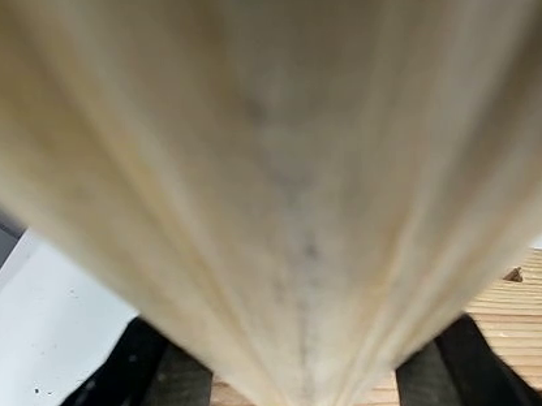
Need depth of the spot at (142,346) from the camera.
~67 mm
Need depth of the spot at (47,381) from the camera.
~205 mm
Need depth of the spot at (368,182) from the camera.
~49 mm
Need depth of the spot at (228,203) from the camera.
~53 mm
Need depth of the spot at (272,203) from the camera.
~52 mm
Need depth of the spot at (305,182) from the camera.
~50 mm
